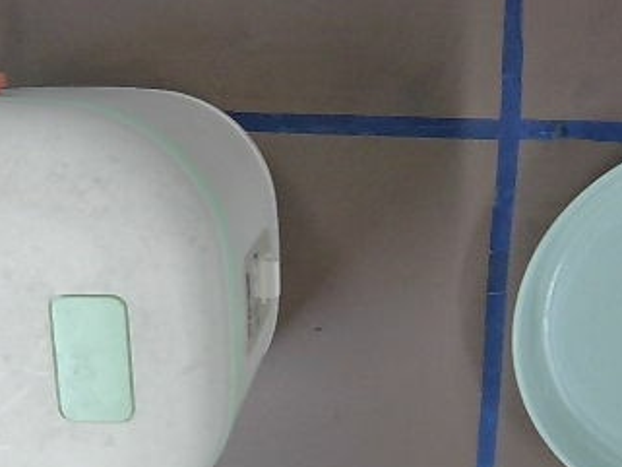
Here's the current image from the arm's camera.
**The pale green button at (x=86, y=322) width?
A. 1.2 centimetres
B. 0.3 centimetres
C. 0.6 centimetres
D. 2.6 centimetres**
D.

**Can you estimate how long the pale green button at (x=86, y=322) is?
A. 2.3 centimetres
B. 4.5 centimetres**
B.

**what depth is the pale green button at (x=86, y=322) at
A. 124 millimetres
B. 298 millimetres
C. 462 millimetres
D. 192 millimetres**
B.

